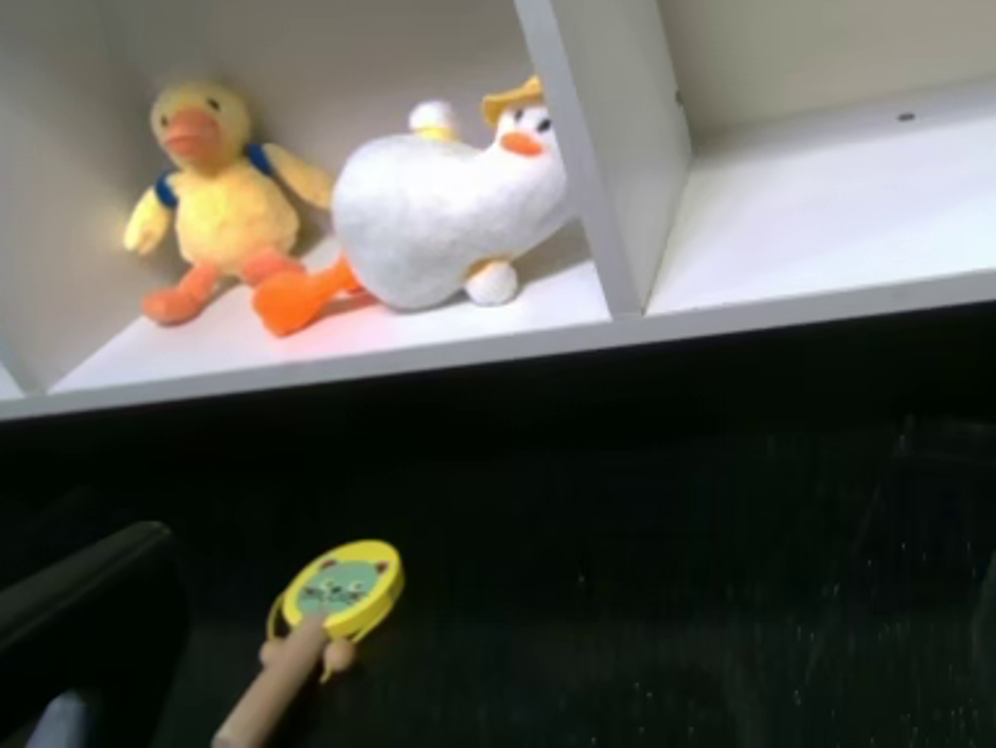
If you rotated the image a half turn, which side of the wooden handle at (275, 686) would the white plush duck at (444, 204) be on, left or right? left
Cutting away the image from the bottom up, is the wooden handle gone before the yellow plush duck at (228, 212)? yes
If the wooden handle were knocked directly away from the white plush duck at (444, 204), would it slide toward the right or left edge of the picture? left
